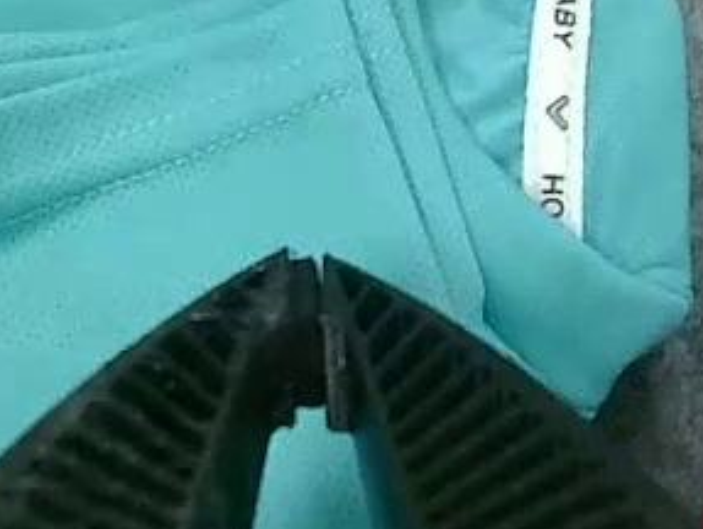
1. depth of the label at (554, 91)
A) 3.1 cm
B) 10.2 cm
C) 5.6 cm
D) 18.5 cm
D
2. I'm wondering how far the label at (554, 91) is from the spot at pixel (466, 155).
A) 2.5 cm
B) 1.4 cm
A
3. Depth of the spot at pixel (79, 442) from the viewer?
A) 14.6 cm
B) 10.2 cm
B
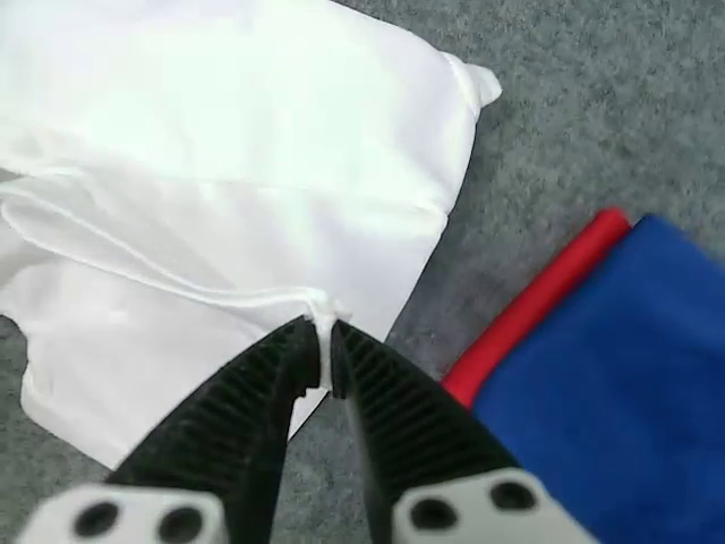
4. depth of the blue fabric shirt at (613, 385)
A) 78.4 cm
B) 23.4 cm
C) 12.8 cm
D) 42.9 cm
B
5. I'm wondering how far the blue fabric shirt at (613, 385) is from the spot at pixel (143, 27).
A) 56.3 cm
B) 25.7 cm
C) 38.0 cm
B
6. Depth of the spot at pixel (143, 27) from the viewer?
A) 41.5 cm
B) 80.1 cm
C) 21.5 cm
D) 154.6 cm
C
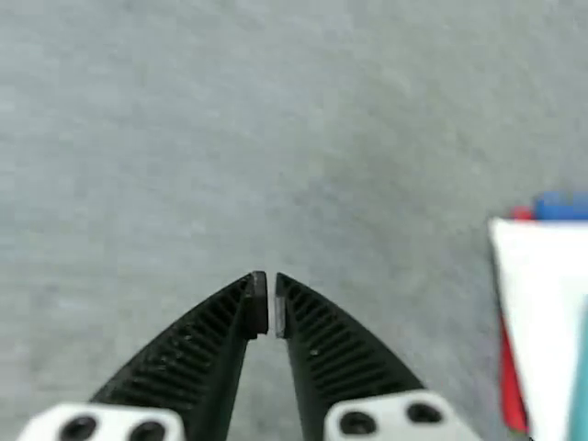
7. depth of the white shirt at (546, 302)
A) 11.8 cm
B) 24.1 cm
C) 49.0 cm
B
8. I'm wondering how far the spot at pixel (294, 35) is from the white shirt at (546, 302).
A) 47.2 cm
B) 23.4 cm
B
9. Depth of the spot at pixel (20, 268) from the viewer?
A) 24.1 cm
B) 41.2 cm
A
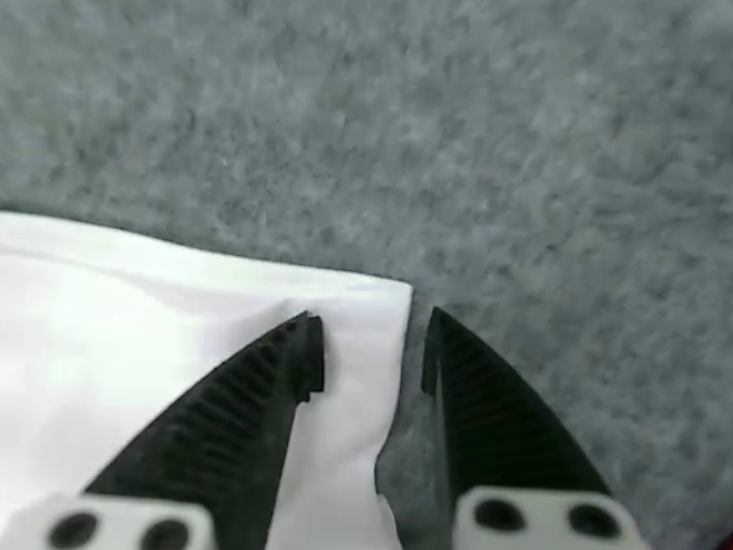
10. depth of the white shirt at (152, 327)
A) 20.6 cm
B) 12.2 cm
C) 34.6 cm
D) 7.3 cm
B
11. I'm wondering how far the spot at pixel (359, 366) is from the white shirt at (152, 327).
A) 3.3 cm
B) 4.6 cm
C) 2.3 cm
D) 1.6 cm
B
12. Depth of the spot at pixel (582, 320) from the viewer?
A) 13.4 cm
B) 21.9 cm
C) 8.2 cm
A
